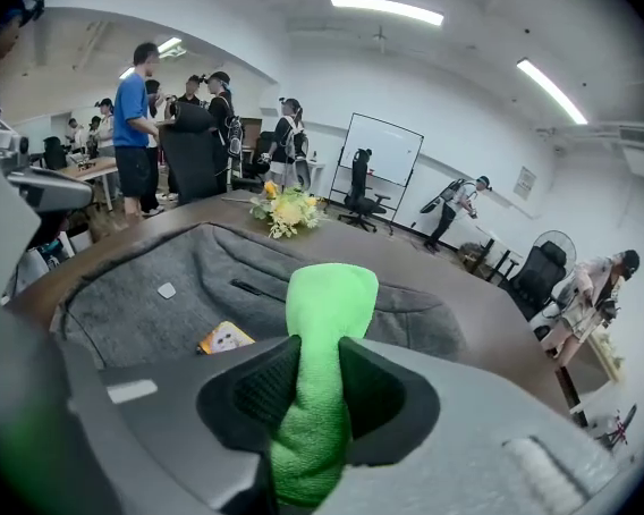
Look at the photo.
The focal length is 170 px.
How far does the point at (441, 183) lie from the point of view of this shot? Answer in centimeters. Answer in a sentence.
The range from the camera to the point at (441, 183) is 255.2 cm.

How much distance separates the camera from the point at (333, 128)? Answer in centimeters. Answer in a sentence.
The depth of the point at (333, 128) is 264.7 cm.

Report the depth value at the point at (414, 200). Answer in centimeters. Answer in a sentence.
In camera coordinates, the point at (414, 200) has a depth of 285.6 cm.

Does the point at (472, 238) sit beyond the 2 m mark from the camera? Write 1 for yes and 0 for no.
1

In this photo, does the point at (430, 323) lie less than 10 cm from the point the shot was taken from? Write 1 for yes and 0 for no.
0

